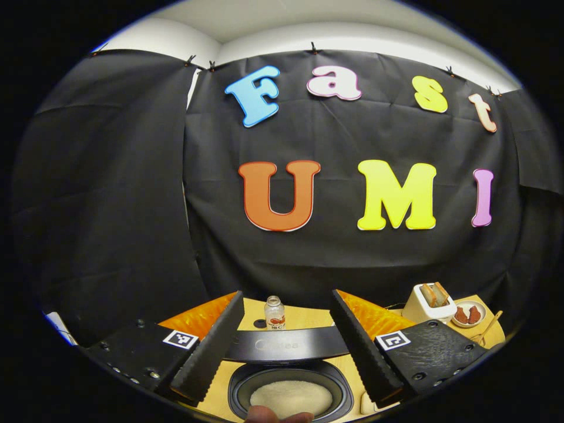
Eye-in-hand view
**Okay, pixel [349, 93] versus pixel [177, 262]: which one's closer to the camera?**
pixel [349, 93]

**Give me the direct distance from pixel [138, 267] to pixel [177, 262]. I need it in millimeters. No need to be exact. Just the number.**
190

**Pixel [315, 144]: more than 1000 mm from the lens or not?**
nope

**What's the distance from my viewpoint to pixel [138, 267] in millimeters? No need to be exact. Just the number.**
545

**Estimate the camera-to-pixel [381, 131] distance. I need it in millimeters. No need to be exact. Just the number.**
600

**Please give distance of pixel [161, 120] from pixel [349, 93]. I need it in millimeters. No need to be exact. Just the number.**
796

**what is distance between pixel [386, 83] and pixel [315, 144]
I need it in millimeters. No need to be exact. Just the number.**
481

